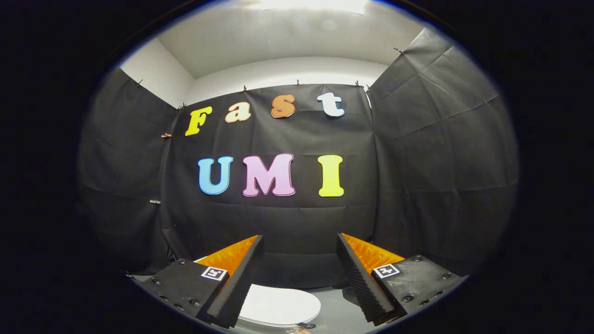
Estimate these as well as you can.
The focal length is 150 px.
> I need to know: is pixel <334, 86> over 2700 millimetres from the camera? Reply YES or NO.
NO
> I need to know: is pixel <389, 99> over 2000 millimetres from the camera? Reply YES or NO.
NO
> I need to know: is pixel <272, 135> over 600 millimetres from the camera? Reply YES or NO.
YES
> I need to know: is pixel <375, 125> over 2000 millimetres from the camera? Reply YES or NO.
NO
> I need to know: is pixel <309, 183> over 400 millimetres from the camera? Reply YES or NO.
YES
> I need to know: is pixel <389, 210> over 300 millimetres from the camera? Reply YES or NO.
YES
